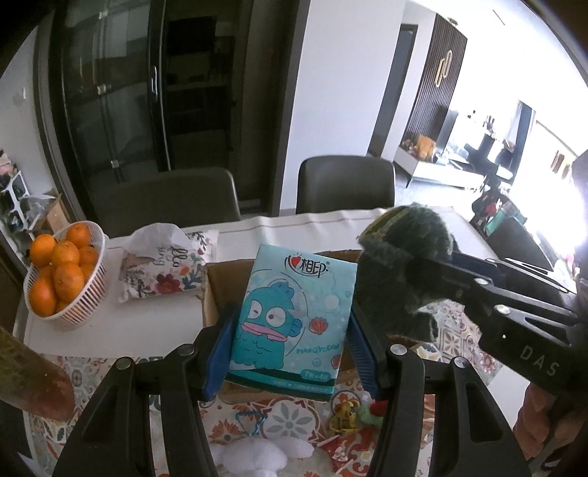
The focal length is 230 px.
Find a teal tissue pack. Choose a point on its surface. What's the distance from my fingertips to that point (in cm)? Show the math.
Where the fingertips would meet: at (291, 308), depth ≈ 13.1 cm
Teal tissue pack: at (297, 303), depth ≈ 10.1 cm
Ahead = object depth - fingertip depth = 10.1 - 13.1 = -3.0 cm
Right of the fingertips ≈ 0.3 cm
Down from the fingertips ≈ -1.0 cm
Straight-line distance = sqrt(ahead^2 + right^2 + down^2) = sqrt((-3.0)^2 + 0.3^2 + (-1.0)^2) = 3.2 cm
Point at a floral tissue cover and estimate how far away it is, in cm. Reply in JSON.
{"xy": [178, 269], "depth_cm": 35.1}
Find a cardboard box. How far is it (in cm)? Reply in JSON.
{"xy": [227, 279], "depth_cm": 26.7}
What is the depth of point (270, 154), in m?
1.47
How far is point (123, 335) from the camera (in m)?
0.30
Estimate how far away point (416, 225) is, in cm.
13.1
